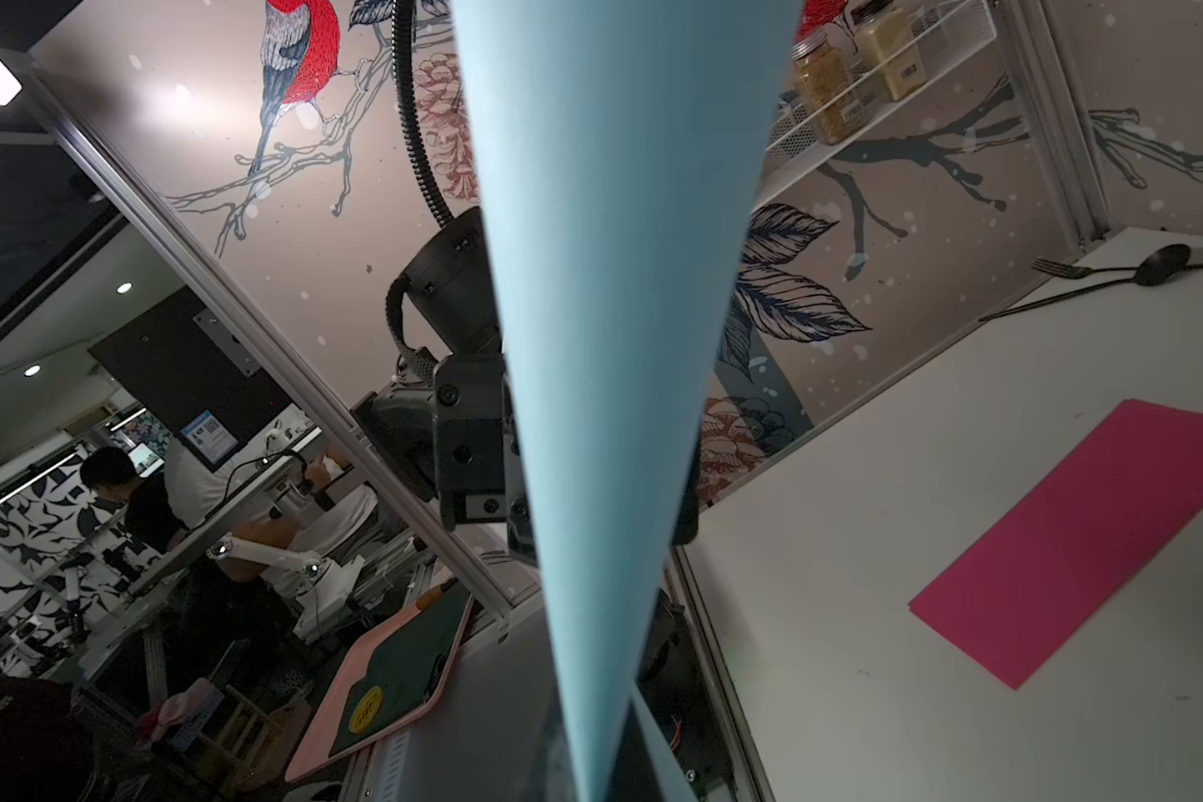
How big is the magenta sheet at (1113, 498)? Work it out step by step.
True size ≈ 29.6 cm
Opposite edges: (960, 648), (1201, 413)
Size in the image = √((1201 - 960)² + (648 - 413)²) = 337 px
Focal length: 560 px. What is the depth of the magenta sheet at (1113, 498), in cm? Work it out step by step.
Depth = focal length × true size / size in the image = 560 × 29.6 / 337 = 49.2 cm
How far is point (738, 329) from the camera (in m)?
0.83
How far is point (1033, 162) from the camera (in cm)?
77.9
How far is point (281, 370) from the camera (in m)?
0.76
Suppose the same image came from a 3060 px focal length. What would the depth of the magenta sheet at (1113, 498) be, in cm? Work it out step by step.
Depth = focal length × true size / size in the image = 3060 × 29.6 / 337 = 268.8 cm
